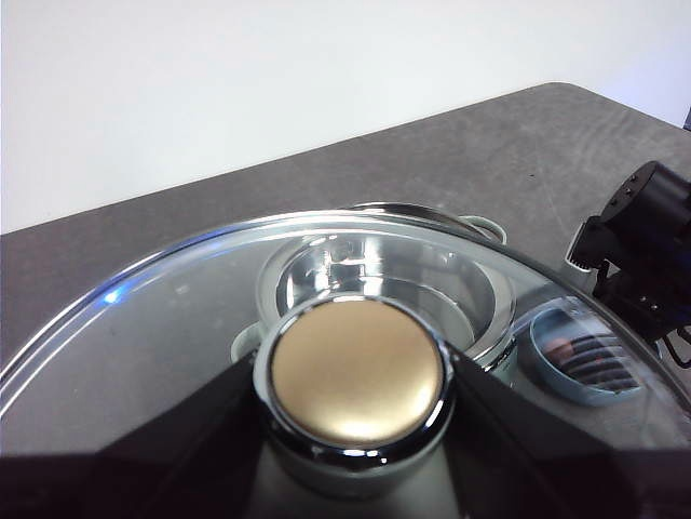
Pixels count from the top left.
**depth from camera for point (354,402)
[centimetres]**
about 9.3 cm

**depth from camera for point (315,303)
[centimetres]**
about 11.4 cm

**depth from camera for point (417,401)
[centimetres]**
about 9.4 cm

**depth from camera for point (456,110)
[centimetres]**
about 102.9 cm

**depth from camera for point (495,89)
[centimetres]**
about 107.1 cm

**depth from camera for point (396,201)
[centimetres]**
about 78.6 cm

